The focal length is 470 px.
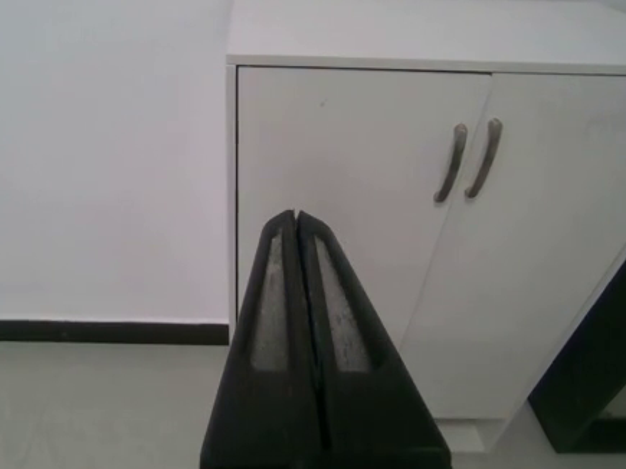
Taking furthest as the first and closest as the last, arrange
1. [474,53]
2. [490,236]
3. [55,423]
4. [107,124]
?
1. [55,423]
2. [107,124]
3. [490,236]
4. [474,53]

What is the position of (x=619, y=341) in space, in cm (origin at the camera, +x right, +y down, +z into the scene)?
(48.0, 17.1, 80.2)

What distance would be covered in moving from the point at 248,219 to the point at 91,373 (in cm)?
67.9

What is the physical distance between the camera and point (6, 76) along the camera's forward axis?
25.62 inches

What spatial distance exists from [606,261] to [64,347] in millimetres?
1014

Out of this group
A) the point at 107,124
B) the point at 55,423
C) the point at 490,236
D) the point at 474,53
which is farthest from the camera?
the point at 55,423

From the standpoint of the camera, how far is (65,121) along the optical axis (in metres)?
0.702

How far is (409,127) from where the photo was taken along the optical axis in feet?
1.541

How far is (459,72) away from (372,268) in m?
0.238

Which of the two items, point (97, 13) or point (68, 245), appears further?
point (68, 245)

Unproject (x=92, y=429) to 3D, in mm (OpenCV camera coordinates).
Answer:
(-429, 381, 868)

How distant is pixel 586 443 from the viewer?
0.967 m

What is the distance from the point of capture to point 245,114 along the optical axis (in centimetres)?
43.6

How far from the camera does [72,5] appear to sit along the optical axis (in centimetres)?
60.9

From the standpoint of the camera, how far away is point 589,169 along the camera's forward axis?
1.757 ft

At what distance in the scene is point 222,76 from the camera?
0.687 m

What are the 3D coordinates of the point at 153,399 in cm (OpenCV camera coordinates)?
(-32.9, 34.0, 93.4)

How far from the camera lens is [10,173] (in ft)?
2.440

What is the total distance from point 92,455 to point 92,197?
1.583 feet

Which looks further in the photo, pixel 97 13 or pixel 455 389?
pixel 455 389

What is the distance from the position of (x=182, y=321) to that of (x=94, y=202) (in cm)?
33.9

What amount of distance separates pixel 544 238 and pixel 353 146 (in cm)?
27.5
